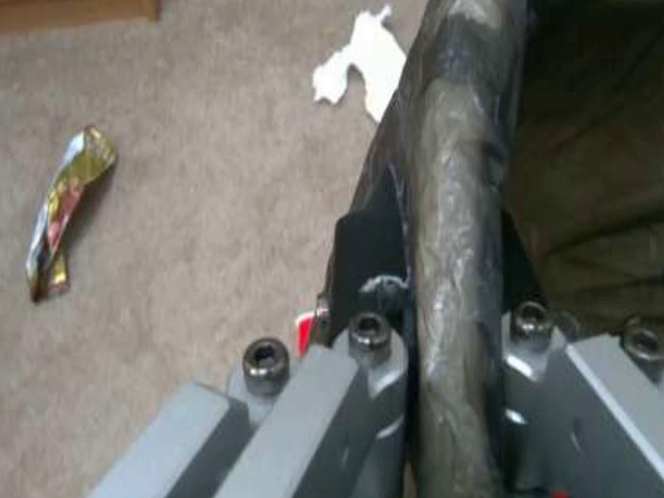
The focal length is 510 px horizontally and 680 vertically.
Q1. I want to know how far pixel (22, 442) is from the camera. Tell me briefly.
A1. The depth is 0.517 m.

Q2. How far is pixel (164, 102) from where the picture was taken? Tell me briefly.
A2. Its depth is about 0.749 m.

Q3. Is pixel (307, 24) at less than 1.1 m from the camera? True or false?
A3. True.

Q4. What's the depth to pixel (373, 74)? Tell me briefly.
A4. Roughly 0.722 m.

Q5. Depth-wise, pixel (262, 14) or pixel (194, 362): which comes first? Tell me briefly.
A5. It's pixel (194, 362).

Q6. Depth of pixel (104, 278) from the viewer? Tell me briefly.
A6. That's 0.605 m.

